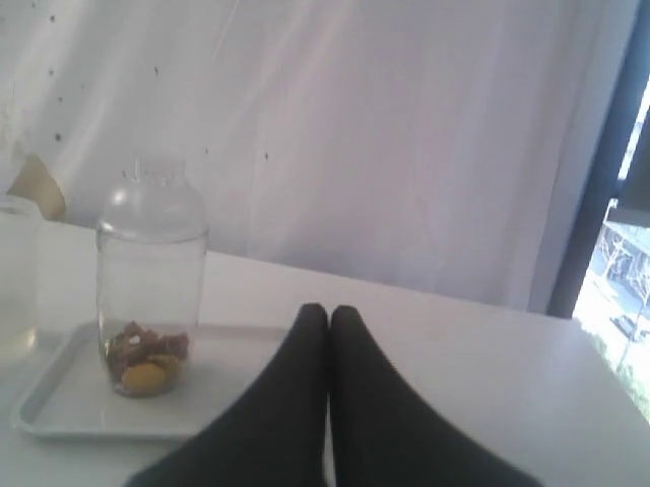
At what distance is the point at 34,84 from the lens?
0.818 m

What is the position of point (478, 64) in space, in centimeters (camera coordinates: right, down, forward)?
(22.3, -22.6, 72.3)

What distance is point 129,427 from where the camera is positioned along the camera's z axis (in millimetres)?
401

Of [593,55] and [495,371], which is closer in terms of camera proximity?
[495,371]

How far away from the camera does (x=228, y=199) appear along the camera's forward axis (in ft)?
2.688

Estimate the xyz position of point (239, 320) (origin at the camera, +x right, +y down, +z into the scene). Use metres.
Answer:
(-0.101, 0.117, 0.598)

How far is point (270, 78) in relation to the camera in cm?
76.5

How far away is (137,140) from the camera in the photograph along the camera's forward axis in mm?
817

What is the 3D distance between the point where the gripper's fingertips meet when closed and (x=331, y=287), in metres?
0.615

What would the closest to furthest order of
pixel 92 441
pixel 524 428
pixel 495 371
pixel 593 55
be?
pixel 92 441 → pixel 524 428 → pixel 495 371 → pixel 593 55

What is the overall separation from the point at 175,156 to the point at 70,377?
439 mm

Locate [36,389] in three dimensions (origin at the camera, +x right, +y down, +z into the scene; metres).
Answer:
(-0.242, 0.141, 0.425)

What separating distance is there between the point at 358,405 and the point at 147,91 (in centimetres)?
80.9

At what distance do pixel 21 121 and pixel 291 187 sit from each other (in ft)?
1.517

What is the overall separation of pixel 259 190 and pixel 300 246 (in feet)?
0.369

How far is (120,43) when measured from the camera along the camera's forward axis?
78.6 centimetres

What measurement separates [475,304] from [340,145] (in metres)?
0.316

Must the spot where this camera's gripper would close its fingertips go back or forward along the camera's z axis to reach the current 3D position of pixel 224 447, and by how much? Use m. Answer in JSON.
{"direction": "back", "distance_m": 0.057}

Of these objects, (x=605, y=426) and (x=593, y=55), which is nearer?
(x=605, y=426)

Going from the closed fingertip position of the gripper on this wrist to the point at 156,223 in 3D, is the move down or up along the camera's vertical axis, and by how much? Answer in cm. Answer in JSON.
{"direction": "up", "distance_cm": 3.2}

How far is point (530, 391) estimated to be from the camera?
1.787 ft

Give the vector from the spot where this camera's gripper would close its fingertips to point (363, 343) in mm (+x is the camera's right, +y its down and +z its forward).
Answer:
(6, -10, -24)

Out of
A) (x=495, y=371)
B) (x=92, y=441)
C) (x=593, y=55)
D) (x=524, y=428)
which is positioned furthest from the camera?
(x=593, y=55)

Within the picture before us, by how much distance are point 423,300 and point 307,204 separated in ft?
0.768

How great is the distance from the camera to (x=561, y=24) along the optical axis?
27.66 inches

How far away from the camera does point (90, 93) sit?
0.810 metres
